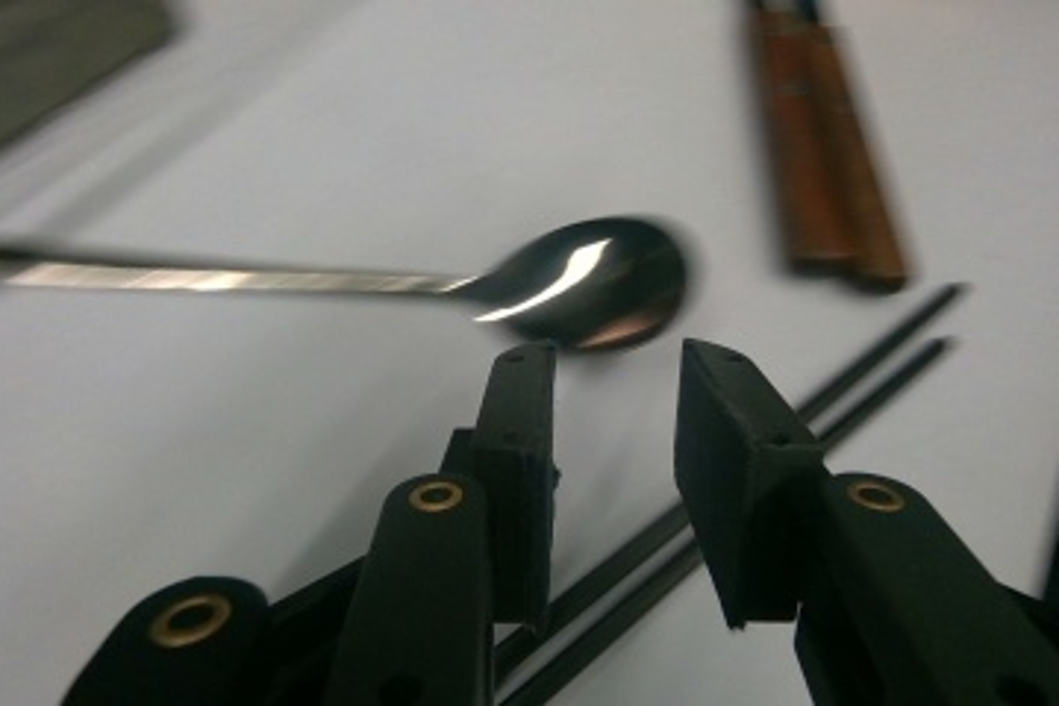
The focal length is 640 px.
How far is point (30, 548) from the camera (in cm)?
12.2
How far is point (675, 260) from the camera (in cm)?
14.9
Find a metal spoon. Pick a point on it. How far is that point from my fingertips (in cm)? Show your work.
Where the fingertips would meet: at (613, 395), depth ≈ 11.4 cm
Metal spoon: at (586, 289), depth ≈ 14.8 cm
Ahead = object depth − fingertip depth = 14.8 − 11.4 = 3.4 cm
Right of the fingertips ≈ -0.3 cm
Down from the fingertips ≈ -2.2 cm
Straight-line distance = √(ahead² + right² + down²) = √(3.4² + (-0.3)² + (-2.2)²) = 4.1 cm
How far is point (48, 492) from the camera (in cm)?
12.6
